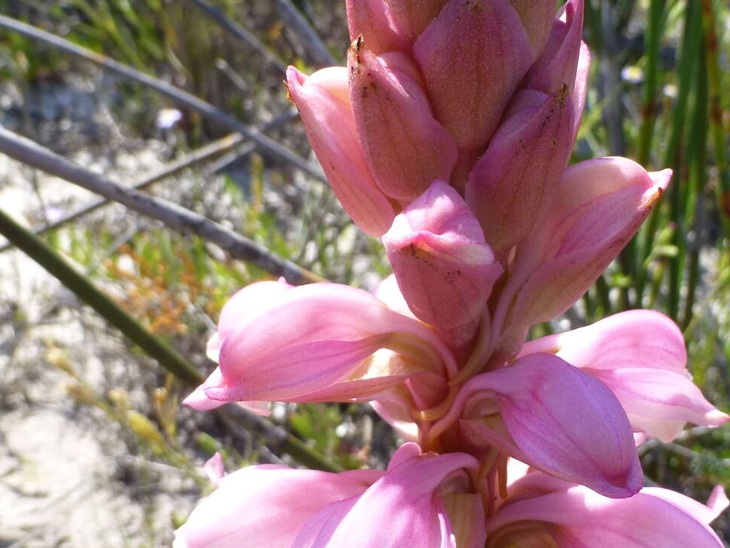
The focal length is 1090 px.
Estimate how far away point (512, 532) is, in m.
0.157
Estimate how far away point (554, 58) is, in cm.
14.7
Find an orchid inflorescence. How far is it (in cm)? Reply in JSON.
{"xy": [461, 256], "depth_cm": 13.3}
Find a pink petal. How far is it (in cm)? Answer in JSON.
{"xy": [312, 346], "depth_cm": 14.6}
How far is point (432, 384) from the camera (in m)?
0.158
